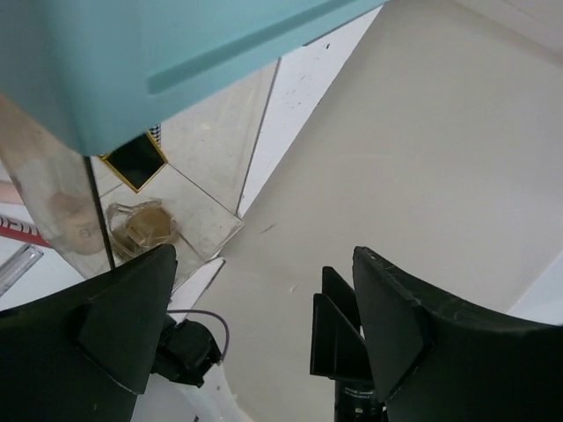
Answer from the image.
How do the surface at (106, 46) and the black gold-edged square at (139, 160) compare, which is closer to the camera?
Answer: The surface at (106, 46).
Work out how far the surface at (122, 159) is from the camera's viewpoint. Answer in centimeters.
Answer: 14.6 cm.
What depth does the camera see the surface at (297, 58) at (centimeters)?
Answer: 49.2 cm.
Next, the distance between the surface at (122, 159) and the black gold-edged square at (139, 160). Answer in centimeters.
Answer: 1.0 cm.
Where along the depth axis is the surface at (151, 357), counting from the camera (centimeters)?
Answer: 12.3 cm.
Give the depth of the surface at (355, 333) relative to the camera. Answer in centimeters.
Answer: 34.3 cm.
